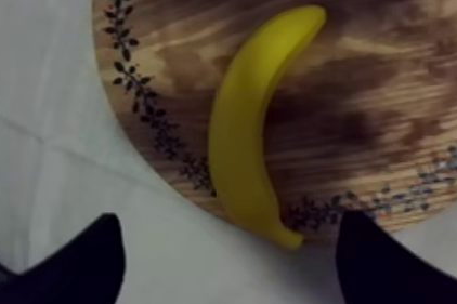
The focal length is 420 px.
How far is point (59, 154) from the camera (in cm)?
30.9
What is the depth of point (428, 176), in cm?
24.8
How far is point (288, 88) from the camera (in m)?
0.264
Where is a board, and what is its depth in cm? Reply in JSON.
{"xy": [414, 71], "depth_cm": 24.7}
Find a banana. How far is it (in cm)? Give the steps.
Location: (250, 124)
Opposite edges: (250, 231), (273, 18)
Size in pixels = √((273 - 250)² + (231 - 18)²) = 214 px
True size ≈ 12.8 cm
Depth = focal length · true size / size in pixels = 420 · 12.8 / 214 = 25.1 cm
